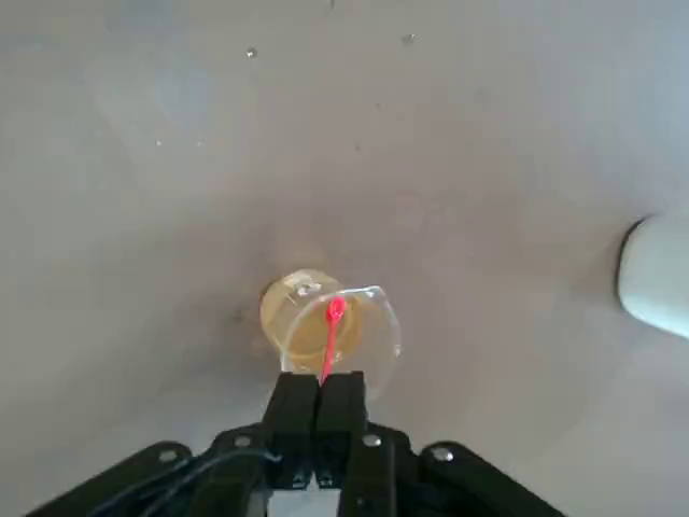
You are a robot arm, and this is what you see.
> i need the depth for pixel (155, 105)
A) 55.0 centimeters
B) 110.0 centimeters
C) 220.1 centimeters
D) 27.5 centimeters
D
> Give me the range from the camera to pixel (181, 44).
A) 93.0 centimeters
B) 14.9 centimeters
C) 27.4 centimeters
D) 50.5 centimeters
C
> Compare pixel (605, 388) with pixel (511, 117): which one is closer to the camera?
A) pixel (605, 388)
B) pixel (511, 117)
B
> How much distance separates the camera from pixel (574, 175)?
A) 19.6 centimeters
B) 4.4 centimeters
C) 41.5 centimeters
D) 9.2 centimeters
C
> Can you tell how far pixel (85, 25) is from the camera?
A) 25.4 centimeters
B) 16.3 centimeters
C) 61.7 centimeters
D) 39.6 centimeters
A
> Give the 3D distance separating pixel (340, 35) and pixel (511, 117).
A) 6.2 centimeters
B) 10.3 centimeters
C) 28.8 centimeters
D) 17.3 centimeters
D
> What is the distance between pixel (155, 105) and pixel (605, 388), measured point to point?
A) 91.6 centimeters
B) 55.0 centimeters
B
